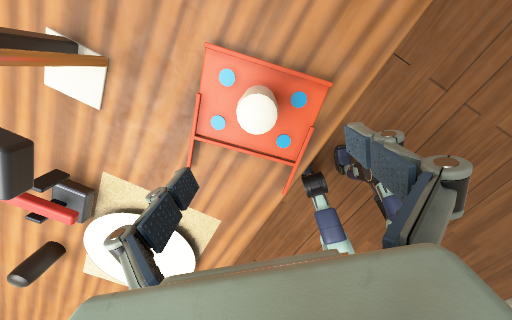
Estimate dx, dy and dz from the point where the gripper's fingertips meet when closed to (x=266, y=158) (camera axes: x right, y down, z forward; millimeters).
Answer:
(13, -2, 212)

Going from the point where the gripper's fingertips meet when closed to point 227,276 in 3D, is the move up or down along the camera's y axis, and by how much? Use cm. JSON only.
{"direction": "down", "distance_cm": 2.9}

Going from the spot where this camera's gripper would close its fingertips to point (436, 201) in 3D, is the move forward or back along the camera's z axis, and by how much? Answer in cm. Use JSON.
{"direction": "back", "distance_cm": 9.6}

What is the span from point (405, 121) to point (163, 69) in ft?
4.38

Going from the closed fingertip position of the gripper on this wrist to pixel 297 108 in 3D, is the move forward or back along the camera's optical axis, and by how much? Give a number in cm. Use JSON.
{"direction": "forward", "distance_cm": 17.5}

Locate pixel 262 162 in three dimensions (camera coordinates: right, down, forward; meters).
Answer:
(0.014, 0.005, 0.407)

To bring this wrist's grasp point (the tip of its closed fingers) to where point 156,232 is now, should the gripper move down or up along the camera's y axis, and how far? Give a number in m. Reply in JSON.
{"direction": "down", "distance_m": 0.047}

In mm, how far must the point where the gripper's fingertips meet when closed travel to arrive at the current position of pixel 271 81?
207

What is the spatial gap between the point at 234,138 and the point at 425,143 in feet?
4.53

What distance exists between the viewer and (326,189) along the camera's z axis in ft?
2.61

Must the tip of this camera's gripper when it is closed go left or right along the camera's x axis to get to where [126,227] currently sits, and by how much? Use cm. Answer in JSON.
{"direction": "left", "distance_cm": 8.4}

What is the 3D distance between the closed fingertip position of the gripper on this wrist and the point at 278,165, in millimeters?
242

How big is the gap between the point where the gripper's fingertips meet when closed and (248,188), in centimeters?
27.6

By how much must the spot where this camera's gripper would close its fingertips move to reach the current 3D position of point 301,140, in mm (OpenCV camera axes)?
(81, -37, 202)

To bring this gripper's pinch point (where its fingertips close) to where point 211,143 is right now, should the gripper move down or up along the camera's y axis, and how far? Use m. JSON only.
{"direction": "up", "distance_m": 0.031}

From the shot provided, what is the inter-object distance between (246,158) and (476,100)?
4.836ft

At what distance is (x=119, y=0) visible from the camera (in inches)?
11.57

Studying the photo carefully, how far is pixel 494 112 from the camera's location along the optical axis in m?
1.10

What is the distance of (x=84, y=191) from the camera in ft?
1.42

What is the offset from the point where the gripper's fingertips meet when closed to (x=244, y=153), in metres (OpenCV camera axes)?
(-0.032, -0.013, 0.229)
